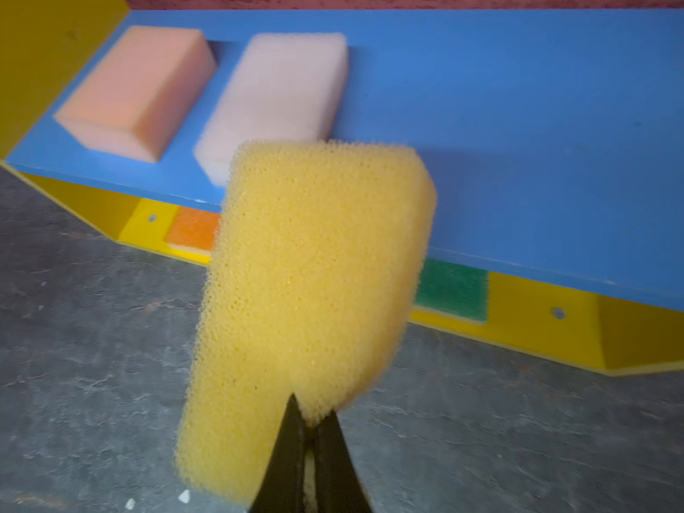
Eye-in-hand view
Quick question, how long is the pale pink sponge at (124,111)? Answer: ~4.5 inches
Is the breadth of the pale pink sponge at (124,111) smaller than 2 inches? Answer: No
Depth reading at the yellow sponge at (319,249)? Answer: ~3.7 inches
